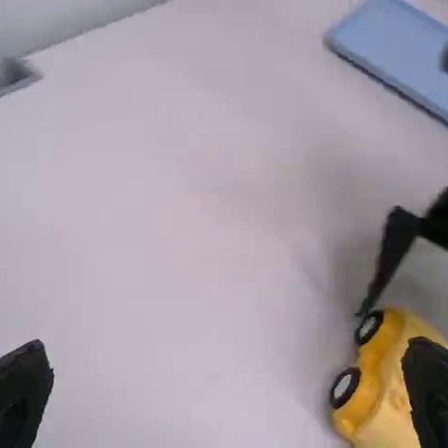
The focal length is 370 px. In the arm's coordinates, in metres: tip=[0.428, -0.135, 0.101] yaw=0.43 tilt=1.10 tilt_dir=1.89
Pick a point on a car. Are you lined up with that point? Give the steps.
Car: pixel (388, 372)
Spot straight below the gripper: (179, 430)
Offset right in the picture ≈ 0.119 m
Offset up in the picture ≈ 0.029 m
Picture right, in the arm's axes = (cos(yaw), sin(yaw)) = (cos(0.43), sin(0.43)) = (0.909, 0.417)
Picture up, in the arm's axes = (-sin(yaw), cos(yaw)) = (-0.417, 0.909)
Move = offset right × picture right + offset up × picture up = 0.119 × (0.909, 0.417) + 0.029 × (-0.417, 0.909) = (0.096, 0.076) m
Target = tip + move = (0.428, -0.135) + (0.096, 0.076) = (0.524, -0.059) m
Distance to move = √(0.096² + 0.076²) = 0.122 m
Lined up (within 0.02 m)? 0.122 ≥ 0.02, so no
